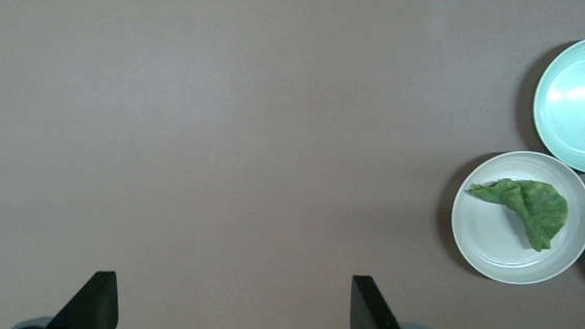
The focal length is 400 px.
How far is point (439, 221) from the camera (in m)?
0.614
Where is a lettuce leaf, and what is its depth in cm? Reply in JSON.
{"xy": [536, 200], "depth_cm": 58.0}
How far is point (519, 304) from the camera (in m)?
0.611
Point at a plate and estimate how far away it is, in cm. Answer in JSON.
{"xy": [488, 231], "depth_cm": 60.1}
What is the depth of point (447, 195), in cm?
61.0
